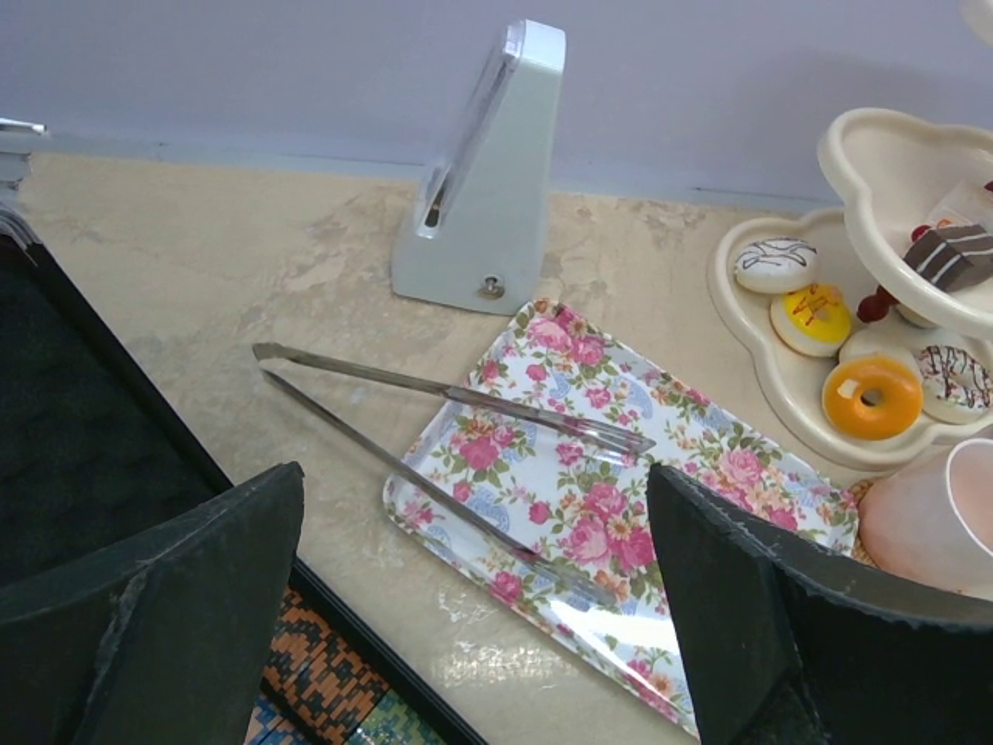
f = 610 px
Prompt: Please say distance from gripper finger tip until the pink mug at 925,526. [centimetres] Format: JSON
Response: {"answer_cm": 37.5}

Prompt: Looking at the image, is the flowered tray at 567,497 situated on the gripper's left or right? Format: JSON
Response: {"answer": "right"}

